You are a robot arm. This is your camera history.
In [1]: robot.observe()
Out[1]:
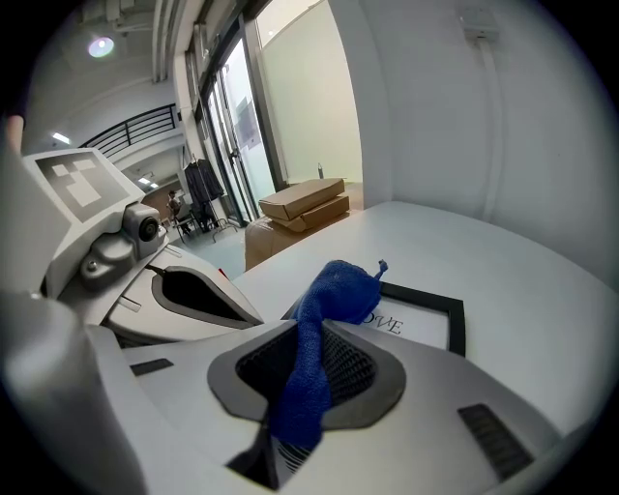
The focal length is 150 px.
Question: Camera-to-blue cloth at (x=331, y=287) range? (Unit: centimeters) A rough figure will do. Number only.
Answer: 12

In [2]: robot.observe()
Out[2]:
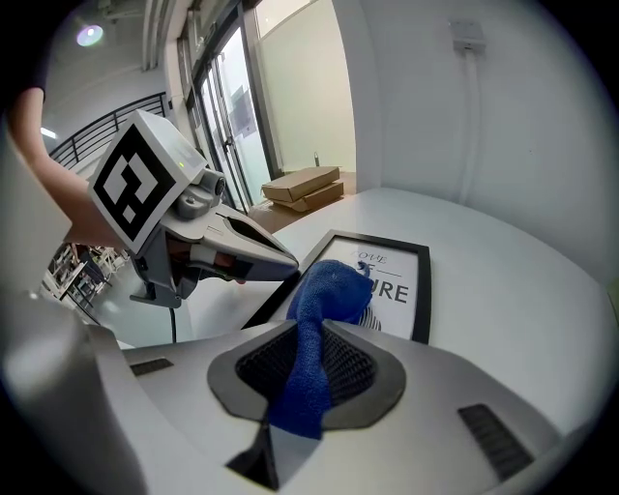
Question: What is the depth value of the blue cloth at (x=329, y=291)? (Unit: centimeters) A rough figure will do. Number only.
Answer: 12

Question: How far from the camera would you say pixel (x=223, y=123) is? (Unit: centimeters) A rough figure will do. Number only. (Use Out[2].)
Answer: 127

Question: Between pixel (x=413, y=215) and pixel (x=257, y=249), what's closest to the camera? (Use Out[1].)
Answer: pixel (x=413, y=215)

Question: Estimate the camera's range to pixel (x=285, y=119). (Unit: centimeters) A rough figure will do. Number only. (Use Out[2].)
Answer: 89

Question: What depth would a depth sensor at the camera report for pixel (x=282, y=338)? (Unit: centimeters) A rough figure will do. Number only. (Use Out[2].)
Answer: 8

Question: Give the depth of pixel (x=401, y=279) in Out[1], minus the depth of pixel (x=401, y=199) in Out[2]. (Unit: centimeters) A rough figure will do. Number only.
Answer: -19

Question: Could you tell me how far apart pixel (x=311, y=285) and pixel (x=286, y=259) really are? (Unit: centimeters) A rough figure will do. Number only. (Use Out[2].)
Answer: 5

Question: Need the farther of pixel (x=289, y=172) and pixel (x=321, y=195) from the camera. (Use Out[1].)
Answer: pixel (x=289, y=172)

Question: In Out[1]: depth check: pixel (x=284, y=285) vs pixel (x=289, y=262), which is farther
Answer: pixel (x=289, y=262)

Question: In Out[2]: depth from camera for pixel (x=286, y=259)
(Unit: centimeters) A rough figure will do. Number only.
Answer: 15

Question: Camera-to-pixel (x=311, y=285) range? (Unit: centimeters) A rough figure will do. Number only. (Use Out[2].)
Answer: 12

